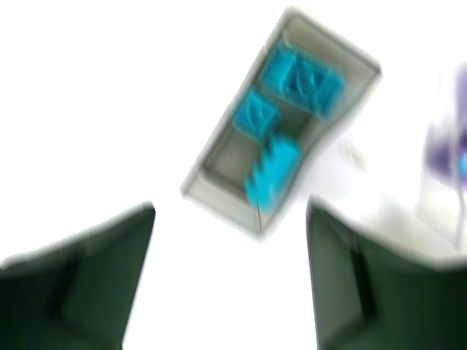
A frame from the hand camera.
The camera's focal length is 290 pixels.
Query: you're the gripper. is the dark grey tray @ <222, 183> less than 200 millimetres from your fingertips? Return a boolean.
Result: true
